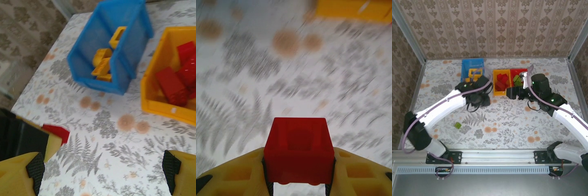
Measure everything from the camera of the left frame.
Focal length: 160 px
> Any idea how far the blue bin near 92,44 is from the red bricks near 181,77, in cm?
26.4
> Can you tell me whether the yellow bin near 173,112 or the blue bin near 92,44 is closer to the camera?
yellow bin
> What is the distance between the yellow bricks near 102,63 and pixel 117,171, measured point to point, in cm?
27.4
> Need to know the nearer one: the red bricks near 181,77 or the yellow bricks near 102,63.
red bricks
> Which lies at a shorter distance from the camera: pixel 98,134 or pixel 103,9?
pixel 98,134
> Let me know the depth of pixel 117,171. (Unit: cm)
33.2
